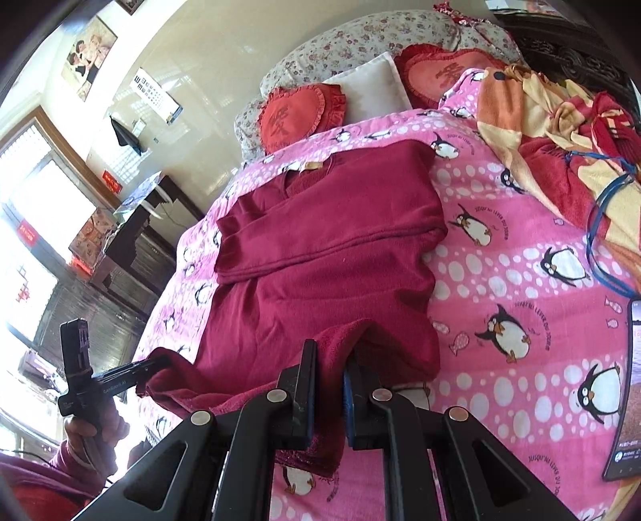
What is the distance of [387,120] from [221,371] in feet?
1.694

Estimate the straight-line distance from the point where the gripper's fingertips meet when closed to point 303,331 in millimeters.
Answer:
130

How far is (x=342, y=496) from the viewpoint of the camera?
0.507ft

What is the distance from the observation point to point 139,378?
22.9 centimetres

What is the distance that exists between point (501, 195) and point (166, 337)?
63.8 cm

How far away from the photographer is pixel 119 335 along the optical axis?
1750 mm

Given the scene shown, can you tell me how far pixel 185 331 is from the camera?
0.425m

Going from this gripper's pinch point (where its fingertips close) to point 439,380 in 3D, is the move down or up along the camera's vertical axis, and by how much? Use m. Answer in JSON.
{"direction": "down", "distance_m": 0.043}

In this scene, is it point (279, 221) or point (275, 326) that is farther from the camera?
point (279, 221)

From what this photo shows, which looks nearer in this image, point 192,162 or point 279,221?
point 279,221

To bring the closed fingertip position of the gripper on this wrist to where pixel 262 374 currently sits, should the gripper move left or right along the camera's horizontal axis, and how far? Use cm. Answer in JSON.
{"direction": "left", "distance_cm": 6.9}

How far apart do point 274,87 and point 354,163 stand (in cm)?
87.7

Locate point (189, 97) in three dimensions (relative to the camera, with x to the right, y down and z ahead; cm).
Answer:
(-82.8, -116.7, 104.6)

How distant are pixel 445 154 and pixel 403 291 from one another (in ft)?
0.713

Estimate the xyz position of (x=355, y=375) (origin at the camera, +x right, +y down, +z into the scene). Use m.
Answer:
(0.012, 0.035, 0.089)

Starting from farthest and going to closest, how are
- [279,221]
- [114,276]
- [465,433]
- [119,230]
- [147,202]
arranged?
[114,276] > [147,202] > [119,230] > [279,221] > [465,433]

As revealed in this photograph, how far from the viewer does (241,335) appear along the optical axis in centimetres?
31.6

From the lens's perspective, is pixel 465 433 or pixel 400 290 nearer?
pixel 465 433

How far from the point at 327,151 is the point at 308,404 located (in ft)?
1.445

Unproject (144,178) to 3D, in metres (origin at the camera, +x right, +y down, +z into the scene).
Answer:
(-1.543, -0.923, 1.583)

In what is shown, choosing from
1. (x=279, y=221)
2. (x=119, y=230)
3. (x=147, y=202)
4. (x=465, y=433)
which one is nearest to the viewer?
(x=465, y=433)

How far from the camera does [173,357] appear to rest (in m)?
0.288

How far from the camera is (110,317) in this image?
5.529 feet

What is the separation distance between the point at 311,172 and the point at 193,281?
1.137 feet

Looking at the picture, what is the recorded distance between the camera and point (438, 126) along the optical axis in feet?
0.939

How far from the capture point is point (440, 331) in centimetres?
20.0

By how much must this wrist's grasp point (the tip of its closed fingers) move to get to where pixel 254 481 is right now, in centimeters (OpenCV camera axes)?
(-1.7, 0.9, -8.7)
